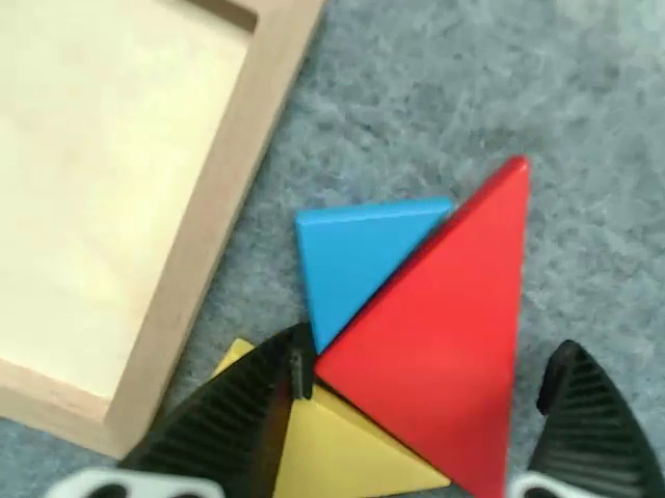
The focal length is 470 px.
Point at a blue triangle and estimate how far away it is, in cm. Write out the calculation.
Pixel: (351, 246)
Edges: (311, 211), (386, 278)
Size in the image = √((386 - 311)² + (278 - 211)²) = 101 px
Actual size ≈ 2.3 cm
Depth = focal length · actual size / size in the image = 470 · 2.3 / 101 = 10.7 cm
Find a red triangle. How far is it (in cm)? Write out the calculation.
Pixel: (423, 360)
Edges: (357, 316), (516, 328)
Size in the image = √((516 - 357)² + (328 - 316)²) = 159 px
Actual size ≈ 3.7 cm
Depth = focal length · actual size / size in the image = 470 · 3.7 / 159 = 10.9 cm
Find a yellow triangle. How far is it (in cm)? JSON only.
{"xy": [338, 455], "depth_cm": 12.1}
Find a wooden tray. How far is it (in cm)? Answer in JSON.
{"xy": [126, 178], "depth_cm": 10.5}
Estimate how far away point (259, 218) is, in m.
0.111
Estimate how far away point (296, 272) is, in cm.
11.5
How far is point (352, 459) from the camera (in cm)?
12.1
